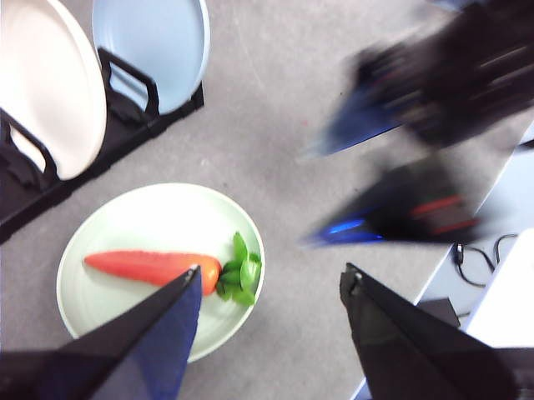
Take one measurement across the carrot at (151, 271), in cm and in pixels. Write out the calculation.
Actual span ≈ 3.1 cm
Endpoints: (149, 283), (155, 252)
Apparent span = √((155 - 149)² + (283 - 252)²) = 32 px
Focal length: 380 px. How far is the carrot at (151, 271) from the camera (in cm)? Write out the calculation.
Distance from the camera = focal length · actual span / apparent span = 380 · 3.1 / 32 = 36.8 cm
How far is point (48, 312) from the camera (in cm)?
37.4
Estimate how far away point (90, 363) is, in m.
0.07
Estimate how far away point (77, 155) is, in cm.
42.1
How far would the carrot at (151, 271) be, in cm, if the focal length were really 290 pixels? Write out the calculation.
Distance from the camera = focal length · actual span / apparent span = 290 · 3.1 / 32 = 28.1 cm
